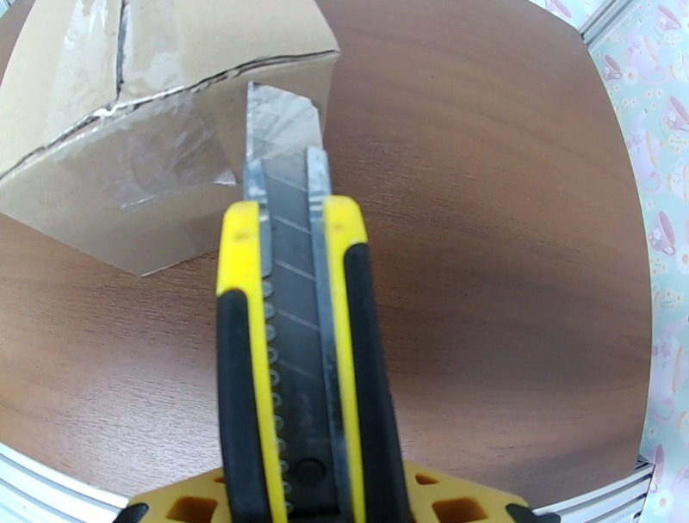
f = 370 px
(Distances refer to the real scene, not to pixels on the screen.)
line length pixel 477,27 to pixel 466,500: 46.5 centimeters
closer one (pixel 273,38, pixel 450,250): pixel 273,38
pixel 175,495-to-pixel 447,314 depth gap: 18.5 centimeters
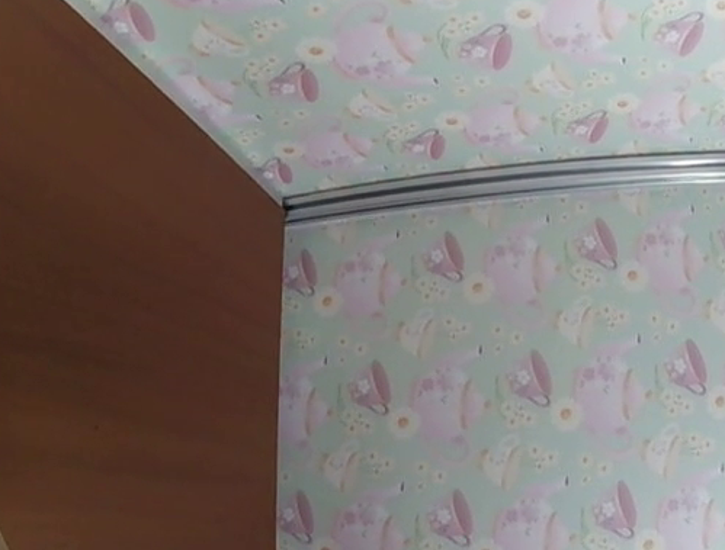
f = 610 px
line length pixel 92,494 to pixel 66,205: 21.0 centimeters
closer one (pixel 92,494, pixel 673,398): pixel 92,494
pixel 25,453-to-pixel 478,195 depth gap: 44.8 centimeters
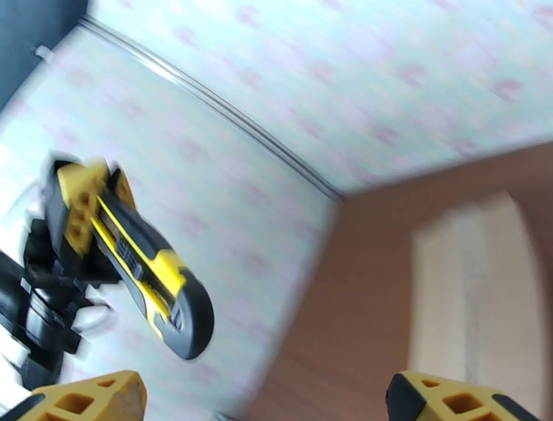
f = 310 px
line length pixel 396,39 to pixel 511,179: 31.3 centimeters
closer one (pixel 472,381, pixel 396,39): pixel 472,381
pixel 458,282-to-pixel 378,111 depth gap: 36.1 centimeters
